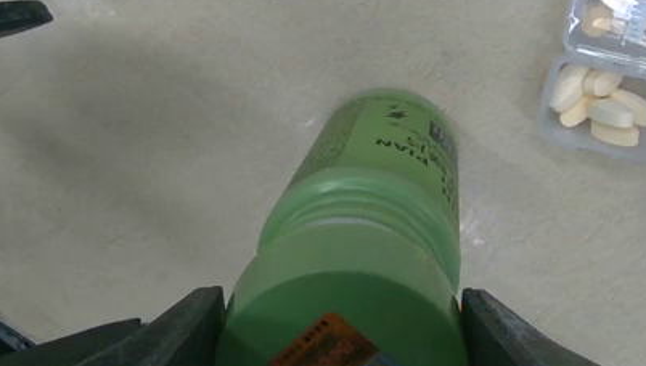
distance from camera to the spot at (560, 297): 26 centimeters
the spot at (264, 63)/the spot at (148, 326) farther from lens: the spot at (264, 63)
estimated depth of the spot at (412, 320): 12 centimeters
